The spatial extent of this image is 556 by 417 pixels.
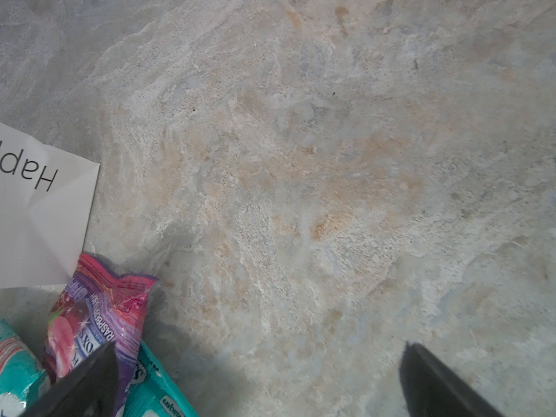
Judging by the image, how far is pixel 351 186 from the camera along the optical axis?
234mm

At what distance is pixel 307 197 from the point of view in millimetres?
240

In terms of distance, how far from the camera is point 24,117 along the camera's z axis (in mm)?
326

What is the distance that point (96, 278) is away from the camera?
0.255m

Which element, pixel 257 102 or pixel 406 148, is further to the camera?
pixel 257 102

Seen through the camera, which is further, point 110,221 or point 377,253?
point 110,221

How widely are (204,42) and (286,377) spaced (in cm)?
28.9

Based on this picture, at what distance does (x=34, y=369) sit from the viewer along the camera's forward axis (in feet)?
0.692

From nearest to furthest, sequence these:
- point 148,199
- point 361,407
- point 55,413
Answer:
point 55,413
point 361,407
point 148,199

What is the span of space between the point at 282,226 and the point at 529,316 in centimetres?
17.0

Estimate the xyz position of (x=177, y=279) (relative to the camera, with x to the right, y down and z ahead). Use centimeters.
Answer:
(-8.7, 5.6, 25.4)

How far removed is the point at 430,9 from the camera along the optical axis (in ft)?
0.791

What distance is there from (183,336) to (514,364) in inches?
9.16

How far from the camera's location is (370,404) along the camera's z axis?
210mm

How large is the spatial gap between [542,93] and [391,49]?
109 millimetres

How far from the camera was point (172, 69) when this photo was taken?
0.290 m

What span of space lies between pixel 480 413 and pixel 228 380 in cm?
19.7

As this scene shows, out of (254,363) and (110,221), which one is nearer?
(254,363)

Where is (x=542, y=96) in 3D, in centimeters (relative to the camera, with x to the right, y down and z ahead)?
(18.7, -7.4, 21.4)

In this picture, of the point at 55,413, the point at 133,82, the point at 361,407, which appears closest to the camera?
the point at 55,413

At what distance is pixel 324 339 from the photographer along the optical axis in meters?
0.222

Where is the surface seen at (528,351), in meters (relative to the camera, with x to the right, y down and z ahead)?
(0.156, 0.083, 0.197)

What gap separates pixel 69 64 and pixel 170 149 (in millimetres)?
178
